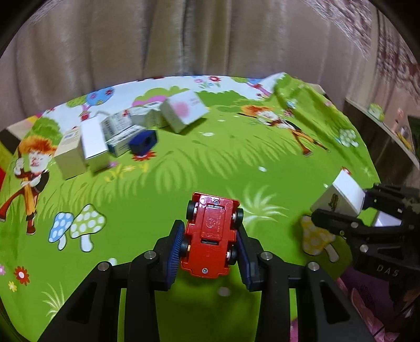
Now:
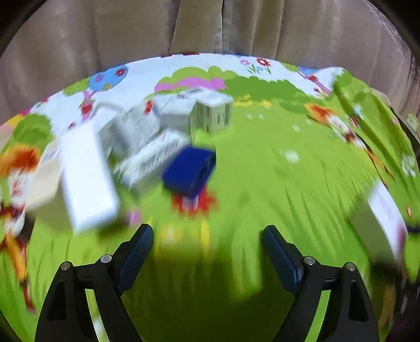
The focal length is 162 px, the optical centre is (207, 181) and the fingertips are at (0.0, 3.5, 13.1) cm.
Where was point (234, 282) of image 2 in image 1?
[155, 186]
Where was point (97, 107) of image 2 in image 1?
[96, 113]
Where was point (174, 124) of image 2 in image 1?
[139, 121]
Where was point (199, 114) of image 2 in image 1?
[153, 116]
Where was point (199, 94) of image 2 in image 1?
[156, 104]
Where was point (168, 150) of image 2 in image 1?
[133, 132]
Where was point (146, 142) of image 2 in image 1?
[123, 130]
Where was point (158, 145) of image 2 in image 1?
[129, 130]
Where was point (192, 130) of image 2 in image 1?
[148, 124]
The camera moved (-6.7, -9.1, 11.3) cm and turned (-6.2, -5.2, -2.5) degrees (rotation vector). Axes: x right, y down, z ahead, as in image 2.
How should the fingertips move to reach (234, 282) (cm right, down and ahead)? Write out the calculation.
In image 1: (155, 186)
Lens distortion: too large to triangulate
Depth: about 9.5 cm
Right of the camera: about 1.8 cm
Down from the camera: about 7.0 cm
From the fingertips = (right, down, depth) - fingertips = (1.8, 7.0, 9.5) - (0.0, 3.5, 13.1) = (1.8, 3.5, -3.6) cm
Is that point where the fingertips would close? no
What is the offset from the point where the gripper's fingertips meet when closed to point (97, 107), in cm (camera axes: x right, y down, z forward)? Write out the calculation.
In image 1: (96, 113)
Lens distortion: too large to triangulate
Depth: about 15.9 cm
Right of the camera: about -14.4 cm
Down from the camera: about -9.7 cm
From the fingertips = (right, down, depth) - fingertips = (-14.4, -9.7, 15.9) - (0.0, 3.5, 13.1) = (-14.4, -13.2, 2.8) cm
Is that point where the fingertips would close? no
